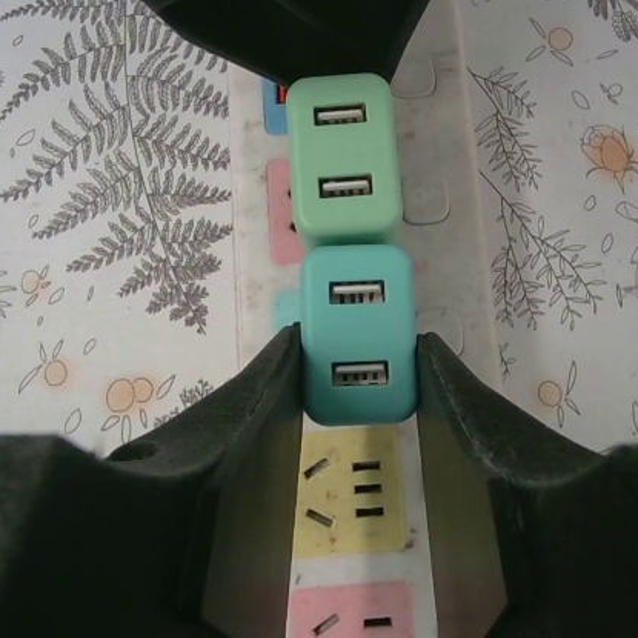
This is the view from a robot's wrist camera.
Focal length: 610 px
Q1. If the image were displayed upside down on a monitor, which of the teal square plastic USB plug located at (358, 335) or the empty yellow socket would a viewer see further up the screen?
A1. The empty yellow socket.

Q2. Reading the picture like a line of English text, which of the long white plastic power strip or the empty yellow socket would you reach first?
A2. The empty yellow socket.

Q3. To make the centring error on the long white plastic power strip worse, should the camera be rotated left or right?
A3. Left.

